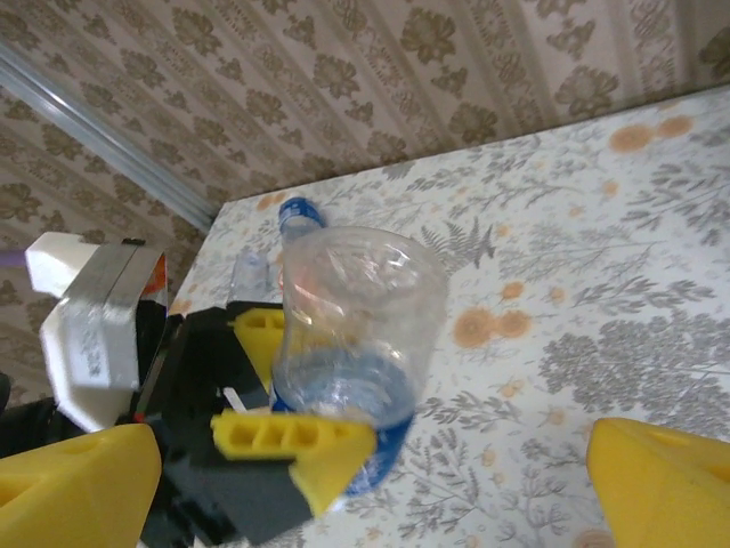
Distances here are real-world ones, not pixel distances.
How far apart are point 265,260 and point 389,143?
0.271 m

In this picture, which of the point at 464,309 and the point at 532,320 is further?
the point at 464,309

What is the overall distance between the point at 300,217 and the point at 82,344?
1.712 ft

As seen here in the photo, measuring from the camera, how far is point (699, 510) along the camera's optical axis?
6.4 centimetres

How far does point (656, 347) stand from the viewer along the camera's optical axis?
0.362 metres

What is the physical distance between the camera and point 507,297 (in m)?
0.463

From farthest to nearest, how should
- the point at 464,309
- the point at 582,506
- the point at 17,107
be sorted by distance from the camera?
the point at 17,107 > the point at 464,309 > the point at 582,506

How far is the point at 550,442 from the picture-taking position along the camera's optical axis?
370 mm

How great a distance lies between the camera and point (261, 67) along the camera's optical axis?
2.011ft

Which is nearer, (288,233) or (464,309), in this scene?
(464,309)

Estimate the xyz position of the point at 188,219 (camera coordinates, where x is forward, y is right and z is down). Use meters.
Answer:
(0.971, -0.393, -0.118)

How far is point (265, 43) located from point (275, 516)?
575mm

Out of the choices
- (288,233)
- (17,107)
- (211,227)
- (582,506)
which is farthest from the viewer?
(211,227)

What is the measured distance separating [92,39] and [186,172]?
290 mm

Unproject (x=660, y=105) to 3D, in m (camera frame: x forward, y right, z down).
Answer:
(0.479, 0.319, -0.183)

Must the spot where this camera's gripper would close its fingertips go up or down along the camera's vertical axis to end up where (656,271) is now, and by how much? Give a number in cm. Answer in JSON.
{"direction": "up", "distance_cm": 3.8}

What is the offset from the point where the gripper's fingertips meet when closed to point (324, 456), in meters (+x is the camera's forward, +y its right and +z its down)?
(0.075, -0.018, 0.033)

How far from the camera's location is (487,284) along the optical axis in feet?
1.588

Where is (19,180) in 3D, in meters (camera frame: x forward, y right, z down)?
(0.729, -0.577, -0.153)

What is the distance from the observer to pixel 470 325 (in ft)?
1.540

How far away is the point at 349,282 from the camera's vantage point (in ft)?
0.581

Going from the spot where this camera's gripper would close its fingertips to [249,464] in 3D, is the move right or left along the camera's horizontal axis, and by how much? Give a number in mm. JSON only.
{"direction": "left", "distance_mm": 44}

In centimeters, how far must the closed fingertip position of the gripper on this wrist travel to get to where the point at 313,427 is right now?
9.1

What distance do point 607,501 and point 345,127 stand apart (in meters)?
0.648

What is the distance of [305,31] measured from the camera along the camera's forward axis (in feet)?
1.791

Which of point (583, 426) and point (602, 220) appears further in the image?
point (602, 220)

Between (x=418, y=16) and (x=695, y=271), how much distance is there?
0.381m
